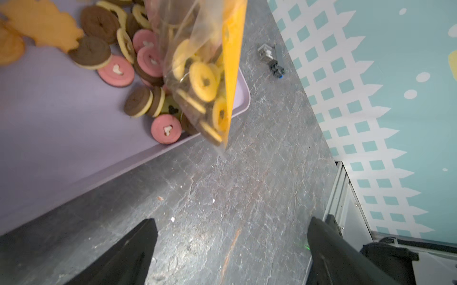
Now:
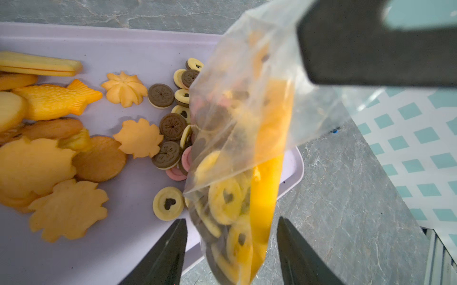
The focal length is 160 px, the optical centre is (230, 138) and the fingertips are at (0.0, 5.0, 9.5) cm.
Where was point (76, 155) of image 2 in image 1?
out of view
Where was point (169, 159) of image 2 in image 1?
[97, 56]
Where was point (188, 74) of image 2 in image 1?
out of view
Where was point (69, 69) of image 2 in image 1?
out of view
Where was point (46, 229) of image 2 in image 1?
out of view
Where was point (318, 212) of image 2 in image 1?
[260, 140]
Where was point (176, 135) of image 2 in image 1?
[106, 37]
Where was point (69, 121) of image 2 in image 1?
out of view
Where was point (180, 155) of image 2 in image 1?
[111, 57]
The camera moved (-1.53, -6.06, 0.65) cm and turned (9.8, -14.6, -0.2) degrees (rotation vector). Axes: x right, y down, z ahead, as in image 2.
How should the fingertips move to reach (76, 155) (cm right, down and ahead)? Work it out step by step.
Same point in image 1: out of view, so can't triangulate
Depth ≈ 13.9 cm
Right of the camera = (x - centre x) × depth / focal length = (76 - 230) × 13.9 / 160 = -13.4 cm
Down from the camera = (y - centre y) × depth / focal length = (155 - 138) × 13.9 / 160 = 1.5 cm
Offset = (right, down, depth) - fingertips = (-13.4, 1.5, 13.9) - (0.0, 5.0, 9.5) = (-13.4, -3.5, 4.4) cm
Would closing now pinch that exact spot? no
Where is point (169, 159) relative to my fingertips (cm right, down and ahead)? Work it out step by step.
Same point in image 1: (97, 56)
Lens distortion: small, but non-square pixels can throw off triangulation
Depth ≈ 16.9 cm
Right of the camera = (x - centre x) × depth / focal length = (169 - 230) × 16.9 / 160 = -6.4 cm
Down from the camera = (y - centre y) × depth / focal length = (159 - 138) × 16.9 / 160 = 2.2 cm
Offset = (right, down, depth) - fingertips = (-6.4, 2.2, 16.9) - (0.0, 5.0, 9.5) = (-6.4, -2.8, 7.4) cm
Would closing now pinch that exact spot? no
